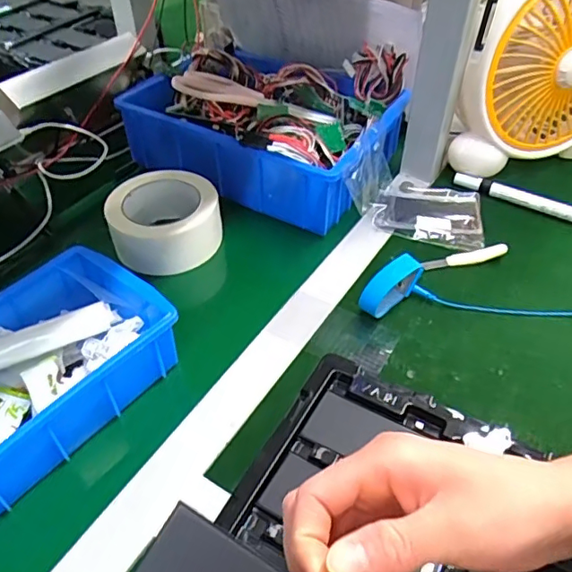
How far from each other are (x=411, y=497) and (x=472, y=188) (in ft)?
1.52

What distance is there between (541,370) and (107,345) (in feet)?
1.18

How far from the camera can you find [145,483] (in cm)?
38.6

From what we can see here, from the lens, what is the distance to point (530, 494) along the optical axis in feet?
0.77

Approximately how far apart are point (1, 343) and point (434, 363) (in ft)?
1.16

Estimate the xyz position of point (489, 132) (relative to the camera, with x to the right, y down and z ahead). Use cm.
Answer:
(22.9, -17.2, 60.4)

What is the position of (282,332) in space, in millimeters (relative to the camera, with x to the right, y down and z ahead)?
(-3, 42, 485)

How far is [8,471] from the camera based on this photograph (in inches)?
14.00

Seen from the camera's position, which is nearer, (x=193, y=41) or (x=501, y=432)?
(x=501, y=432)

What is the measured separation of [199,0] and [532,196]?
53.6cm

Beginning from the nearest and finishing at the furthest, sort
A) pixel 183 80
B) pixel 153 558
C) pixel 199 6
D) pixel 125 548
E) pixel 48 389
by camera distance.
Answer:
pixel 153 558, pixel 125 548, pixel 48 389, pixel 183 80, pixel 199 6

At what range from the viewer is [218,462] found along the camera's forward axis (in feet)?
1.31

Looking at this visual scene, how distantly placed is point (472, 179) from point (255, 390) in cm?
36.7

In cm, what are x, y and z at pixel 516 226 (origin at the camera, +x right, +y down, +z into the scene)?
(24.9, -6.4, 58.0)

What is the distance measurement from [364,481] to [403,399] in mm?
163

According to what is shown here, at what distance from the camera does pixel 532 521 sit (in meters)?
0.23

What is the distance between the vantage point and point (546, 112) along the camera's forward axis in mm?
651

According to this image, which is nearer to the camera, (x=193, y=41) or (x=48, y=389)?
(x=48, y=389)

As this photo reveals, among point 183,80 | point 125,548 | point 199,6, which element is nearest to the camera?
point 125,548

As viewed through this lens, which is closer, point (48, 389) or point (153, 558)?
point (153, 558)

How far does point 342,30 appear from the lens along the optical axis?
2.025 ft

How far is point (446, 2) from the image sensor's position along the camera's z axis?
0.51 meters

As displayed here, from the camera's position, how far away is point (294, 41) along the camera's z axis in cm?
68.3
